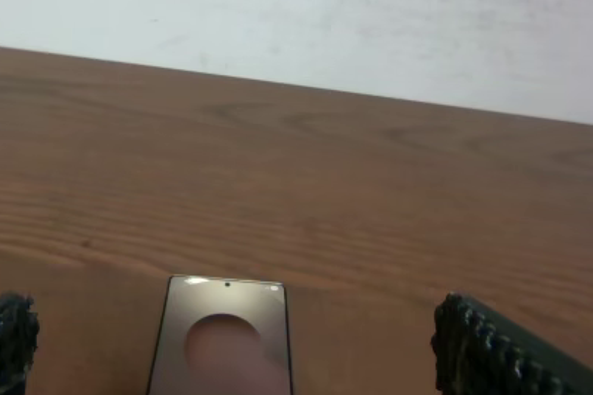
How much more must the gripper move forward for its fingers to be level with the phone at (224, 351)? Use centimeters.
12.6
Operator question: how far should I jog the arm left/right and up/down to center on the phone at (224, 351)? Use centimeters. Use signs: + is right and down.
[-0.9, +15.2]
